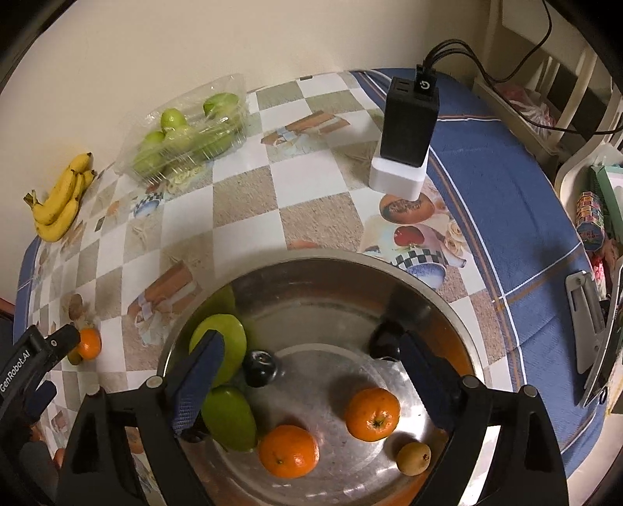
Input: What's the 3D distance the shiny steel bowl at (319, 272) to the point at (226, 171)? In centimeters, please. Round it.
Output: 17 cm.
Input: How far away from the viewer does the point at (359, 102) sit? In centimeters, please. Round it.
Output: 26 cm.
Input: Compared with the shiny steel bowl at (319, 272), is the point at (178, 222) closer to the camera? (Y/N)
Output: N.
